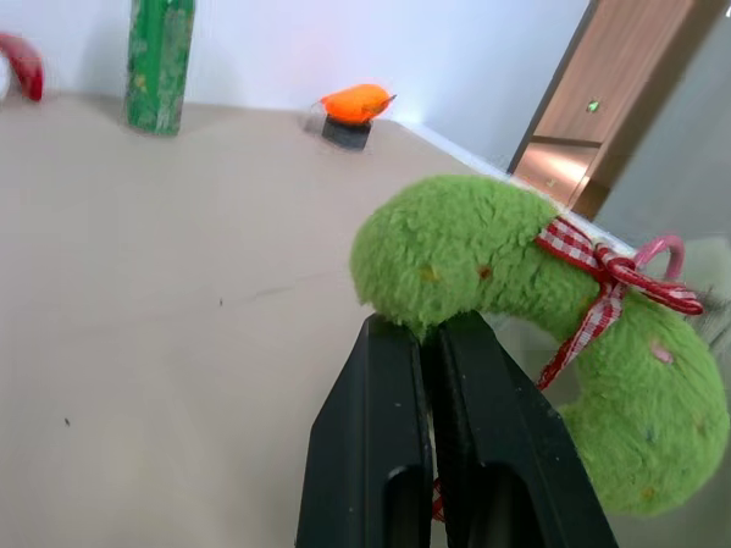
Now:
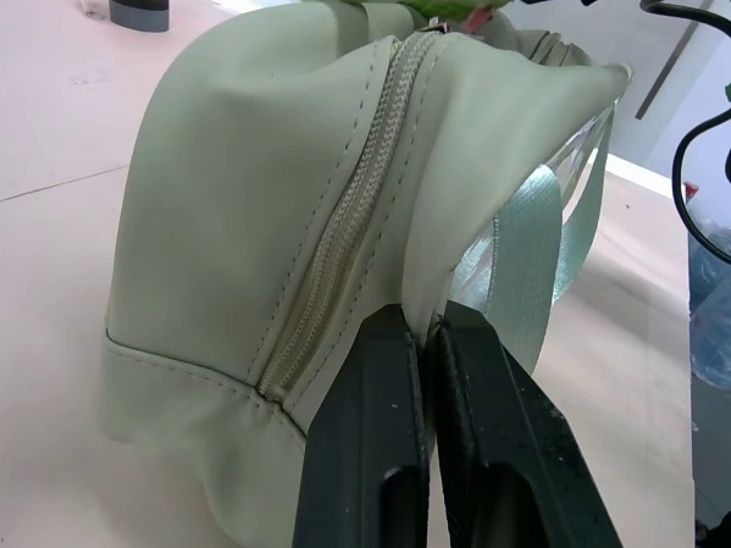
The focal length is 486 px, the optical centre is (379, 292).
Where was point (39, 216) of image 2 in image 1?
[280, 312]
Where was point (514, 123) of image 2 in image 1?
out of view
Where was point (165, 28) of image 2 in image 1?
[364, 148]
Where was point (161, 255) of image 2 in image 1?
hidden
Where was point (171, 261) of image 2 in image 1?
hidden
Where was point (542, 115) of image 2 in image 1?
out of view
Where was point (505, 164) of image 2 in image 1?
out of view
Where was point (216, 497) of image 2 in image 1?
out of view
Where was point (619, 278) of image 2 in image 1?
out of view
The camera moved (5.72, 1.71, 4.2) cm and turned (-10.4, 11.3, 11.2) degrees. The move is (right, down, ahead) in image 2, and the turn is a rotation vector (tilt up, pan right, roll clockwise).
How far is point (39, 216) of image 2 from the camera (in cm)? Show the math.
Match in image 1: (280, 312)
Lens distortion: too large to triangulate
Estimated depth ~ 25.9 cm
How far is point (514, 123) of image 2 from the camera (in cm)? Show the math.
Match in image 1: out of view, so can't triangulate
Estimated depth ~ 9.2 cm
